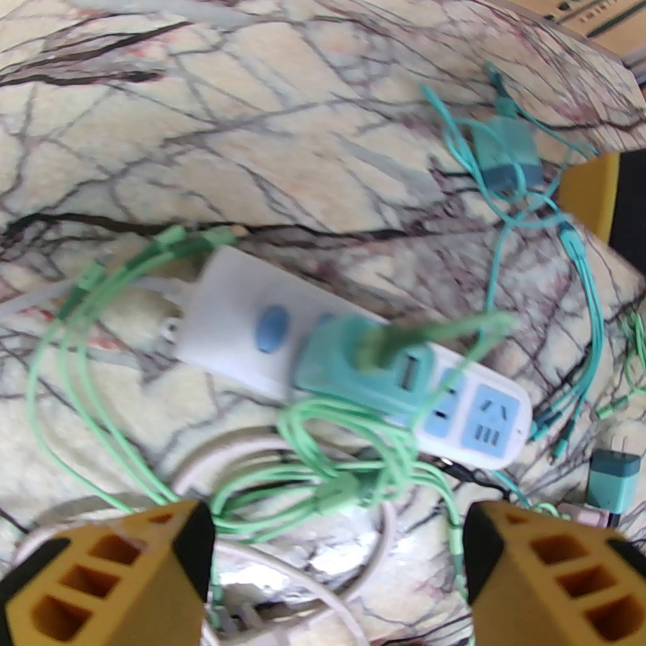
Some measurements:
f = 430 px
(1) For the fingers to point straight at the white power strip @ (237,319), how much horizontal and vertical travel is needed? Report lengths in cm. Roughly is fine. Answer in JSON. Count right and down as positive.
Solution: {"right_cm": -3, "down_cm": 0}
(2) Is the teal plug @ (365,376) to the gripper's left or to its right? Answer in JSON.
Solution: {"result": "right"}
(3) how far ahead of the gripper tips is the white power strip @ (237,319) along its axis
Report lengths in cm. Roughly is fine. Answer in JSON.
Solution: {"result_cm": 9}
